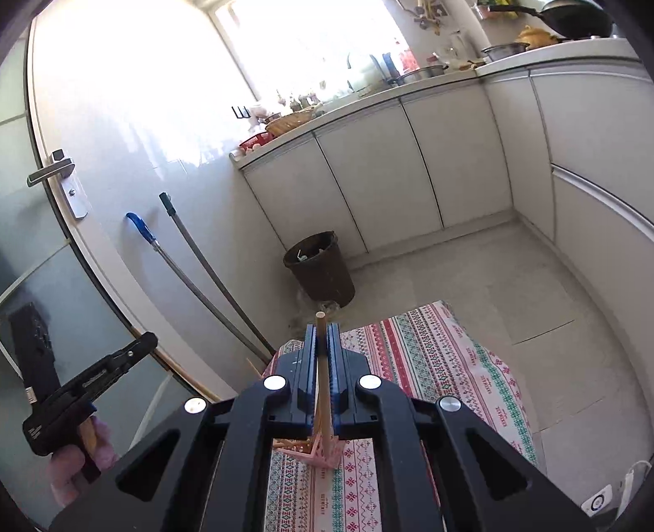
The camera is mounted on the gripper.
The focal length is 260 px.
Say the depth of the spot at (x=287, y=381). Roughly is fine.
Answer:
I'd say 8cm.
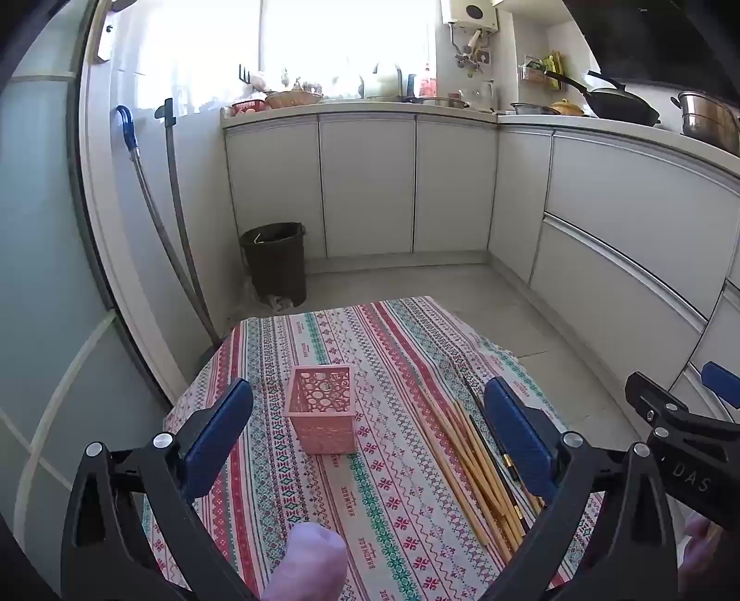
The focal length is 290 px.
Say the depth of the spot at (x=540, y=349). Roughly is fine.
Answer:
I'd say 86cm.
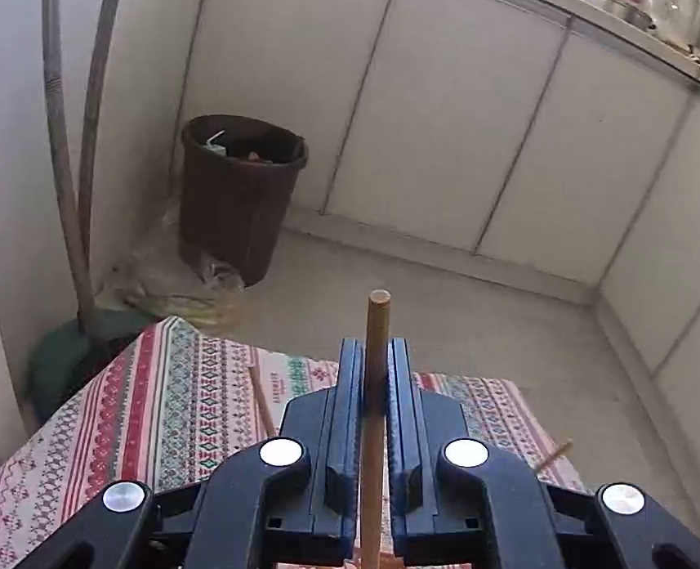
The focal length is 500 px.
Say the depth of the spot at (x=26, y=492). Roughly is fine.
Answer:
I'd say 32cm.
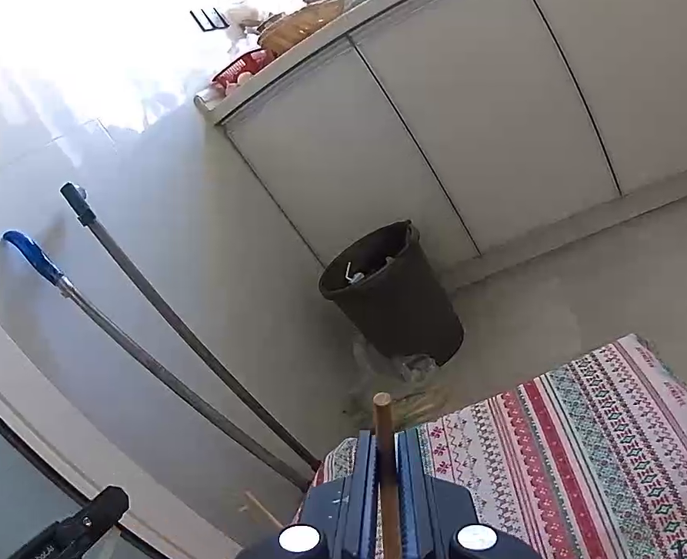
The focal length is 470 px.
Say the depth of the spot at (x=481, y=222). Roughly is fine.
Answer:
I'd say 116cm.
